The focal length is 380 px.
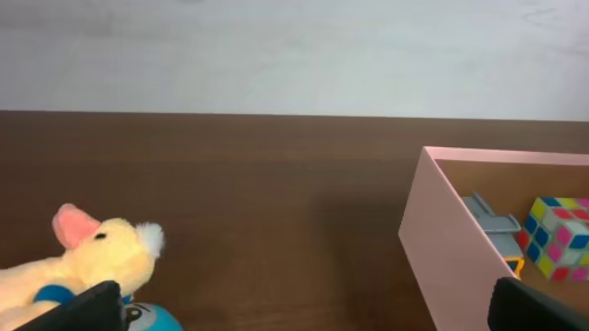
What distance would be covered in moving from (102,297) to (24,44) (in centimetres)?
60.0

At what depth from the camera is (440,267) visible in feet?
0.967

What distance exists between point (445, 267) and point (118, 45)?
0.524 metres

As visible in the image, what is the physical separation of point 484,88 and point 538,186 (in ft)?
1.200

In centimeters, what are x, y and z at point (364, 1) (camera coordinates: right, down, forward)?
(10.7, -24.9, 57.7)

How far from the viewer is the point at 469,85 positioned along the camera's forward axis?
2.196 feet

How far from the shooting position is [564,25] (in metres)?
0.638

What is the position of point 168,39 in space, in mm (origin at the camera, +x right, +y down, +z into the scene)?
(-184, -185, 567)

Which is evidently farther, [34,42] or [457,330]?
[34,42]

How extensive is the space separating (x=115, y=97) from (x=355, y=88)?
1.252ft

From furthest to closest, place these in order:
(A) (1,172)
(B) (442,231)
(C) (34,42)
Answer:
(C) (34,42) > (A) (1,172) > (B) (442,231)

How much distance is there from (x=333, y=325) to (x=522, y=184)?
230mm

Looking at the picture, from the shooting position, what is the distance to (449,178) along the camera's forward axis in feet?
1.169

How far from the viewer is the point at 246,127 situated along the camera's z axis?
1.943ft

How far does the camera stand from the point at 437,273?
301mm

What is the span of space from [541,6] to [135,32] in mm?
647

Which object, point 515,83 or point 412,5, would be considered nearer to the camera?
point 412,5

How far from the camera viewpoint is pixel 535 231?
0.366m

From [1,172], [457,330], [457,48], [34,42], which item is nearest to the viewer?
[457,330]

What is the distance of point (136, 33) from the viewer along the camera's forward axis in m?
0.558

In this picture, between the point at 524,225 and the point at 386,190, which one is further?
the point at 386,190

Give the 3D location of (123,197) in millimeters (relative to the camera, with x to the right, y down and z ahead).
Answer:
(-183, 34, 419)

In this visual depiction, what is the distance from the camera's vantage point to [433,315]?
0.996 ft
